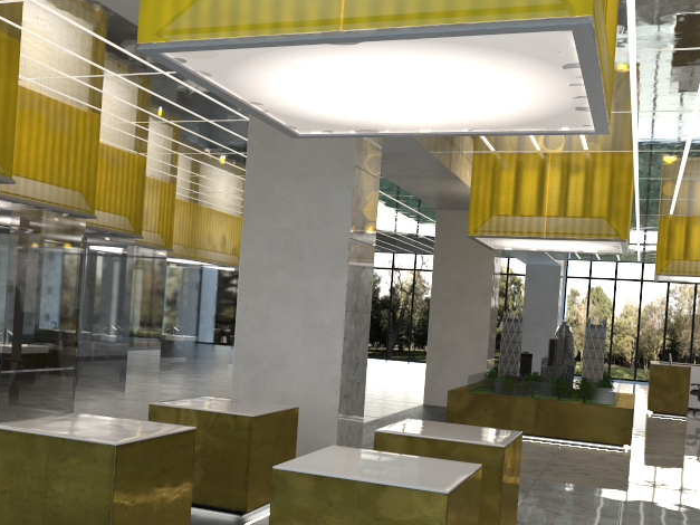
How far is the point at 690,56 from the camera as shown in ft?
43.3

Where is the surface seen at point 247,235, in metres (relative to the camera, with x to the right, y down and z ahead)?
(-1.49, -0.39, 13.70)

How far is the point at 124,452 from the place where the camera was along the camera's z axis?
7.49 metres

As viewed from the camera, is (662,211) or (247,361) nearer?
(247,361)

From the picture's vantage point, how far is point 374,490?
6770mm

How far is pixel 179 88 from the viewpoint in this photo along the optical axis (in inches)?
626

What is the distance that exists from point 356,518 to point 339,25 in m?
3.40

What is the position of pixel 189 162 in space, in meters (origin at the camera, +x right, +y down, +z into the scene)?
(-4.08, -2.54, 24.05)

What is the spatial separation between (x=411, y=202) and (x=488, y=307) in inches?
203

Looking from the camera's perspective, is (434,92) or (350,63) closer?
(350,63)

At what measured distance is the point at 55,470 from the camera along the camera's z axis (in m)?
7.50

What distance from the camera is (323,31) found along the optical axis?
6484 mm

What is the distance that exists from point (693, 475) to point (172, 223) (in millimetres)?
16518

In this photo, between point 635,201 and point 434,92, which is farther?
point 635,201

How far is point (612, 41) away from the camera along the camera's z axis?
8674 millimetres

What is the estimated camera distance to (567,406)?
2036 cm

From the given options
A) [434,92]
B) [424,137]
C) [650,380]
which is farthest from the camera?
[650,380]

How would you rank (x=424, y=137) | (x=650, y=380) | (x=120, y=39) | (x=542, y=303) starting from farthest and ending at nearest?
(x=542, y=303), (x=650, y=380), (x=424, y=137), (x=120, y=39)

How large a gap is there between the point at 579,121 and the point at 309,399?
596 cm

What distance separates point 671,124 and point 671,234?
13531 millimetres

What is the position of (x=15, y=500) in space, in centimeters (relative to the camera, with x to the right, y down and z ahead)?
(-280, 200, 758)

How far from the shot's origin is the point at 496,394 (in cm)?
2094

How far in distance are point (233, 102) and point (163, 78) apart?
23.6 feet
